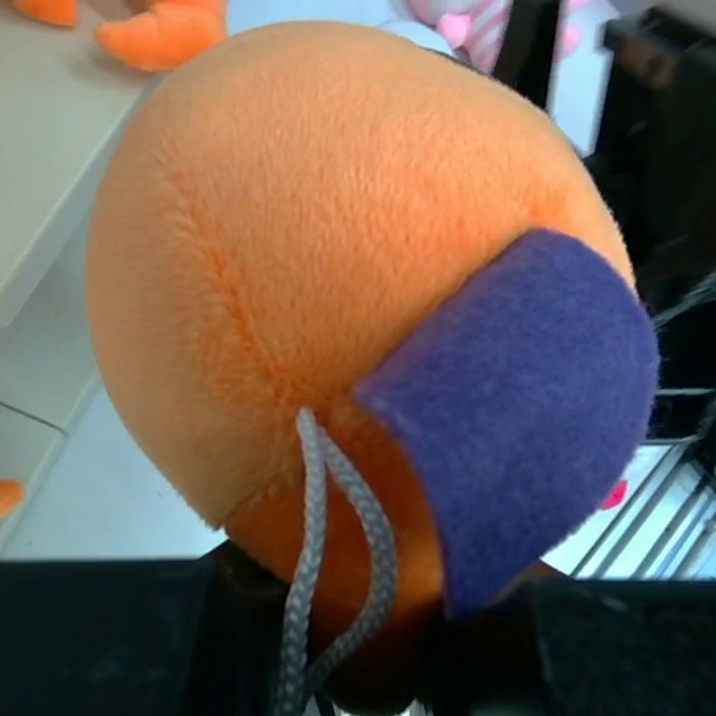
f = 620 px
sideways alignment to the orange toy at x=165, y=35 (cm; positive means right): -8.4
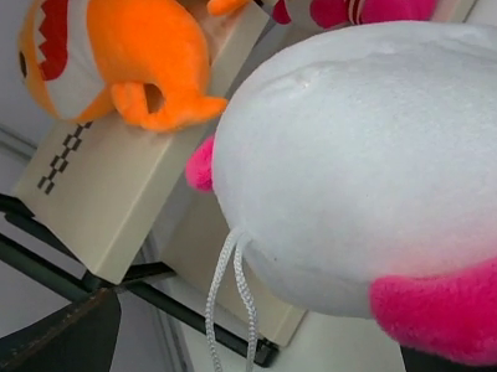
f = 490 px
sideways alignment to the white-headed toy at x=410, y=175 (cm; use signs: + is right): 2.8
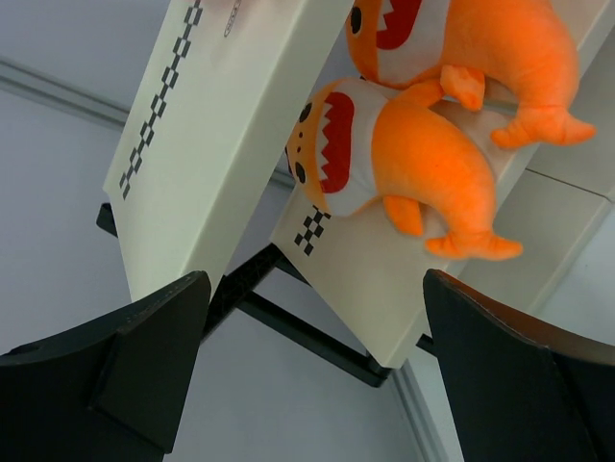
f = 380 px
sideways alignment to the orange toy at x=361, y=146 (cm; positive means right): 3.6
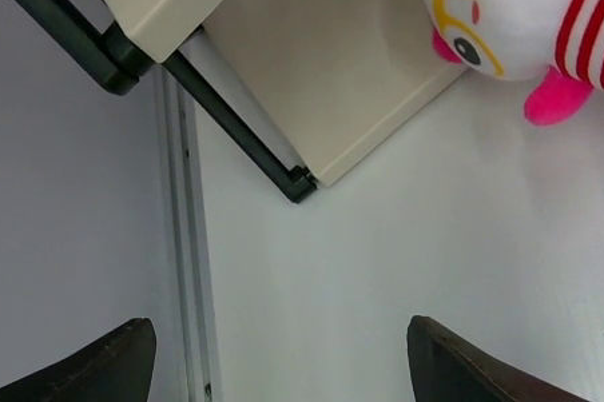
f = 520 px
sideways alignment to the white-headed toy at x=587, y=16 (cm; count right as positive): 14.1
